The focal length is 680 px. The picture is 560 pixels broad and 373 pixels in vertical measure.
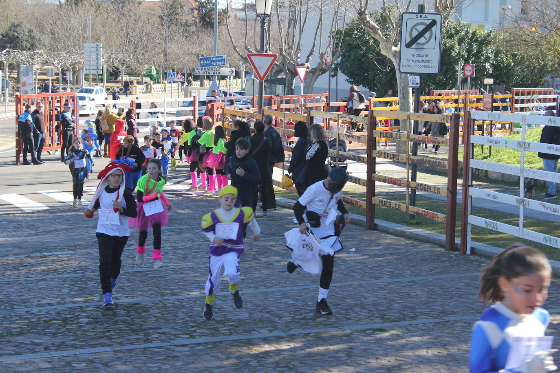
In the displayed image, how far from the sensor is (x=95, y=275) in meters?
8.42

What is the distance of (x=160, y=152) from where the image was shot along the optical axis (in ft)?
54.1

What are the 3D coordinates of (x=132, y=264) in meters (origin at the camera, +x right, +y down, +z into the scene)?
(-1.96, 1.04, 9.04)

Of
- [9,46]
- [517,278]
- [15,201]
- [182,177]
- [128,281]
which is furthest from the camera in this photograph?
[9,46]

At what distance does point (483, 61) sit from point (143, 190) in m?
32.4

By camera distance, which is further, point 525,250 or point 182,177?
point 182,177

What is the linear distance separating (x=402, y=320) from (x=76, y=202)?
9.24 m

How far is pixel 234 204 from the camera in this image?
6695 mm

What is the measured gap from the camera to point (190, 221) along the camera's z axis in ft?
40.8

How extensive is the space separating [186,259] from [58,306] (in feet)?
8.46

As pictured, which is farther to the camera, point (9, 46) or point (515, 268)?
point (9, 46)

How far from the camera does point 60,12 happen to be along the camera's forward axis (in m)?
74.1

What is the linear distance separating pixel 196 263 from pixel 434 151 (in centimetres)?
1590

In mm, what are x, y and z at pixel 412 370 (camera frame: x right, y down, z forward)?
(1018, 1416, 5230)

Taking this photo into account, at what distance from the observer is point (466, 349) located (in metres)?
5.73

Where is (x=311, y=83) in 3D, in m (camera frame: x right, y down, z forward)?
(1.83, -6.05, 39.97)

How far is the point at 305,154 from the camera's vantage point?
1087 cm

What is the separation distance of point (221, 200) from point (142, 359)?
176 centimetres

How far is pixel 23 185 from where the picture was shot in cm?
1705

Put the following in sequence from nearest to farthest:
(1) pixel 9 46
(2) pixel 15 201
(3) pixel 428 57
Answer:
(3) pixel 428 57
(2) pixel 15 201
(1) pixel 9 46

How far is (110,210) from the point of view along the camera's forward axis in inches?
280

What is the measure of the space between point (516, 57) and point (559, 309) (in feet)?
122

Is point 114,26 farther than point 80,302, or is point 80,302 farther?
point 114,26
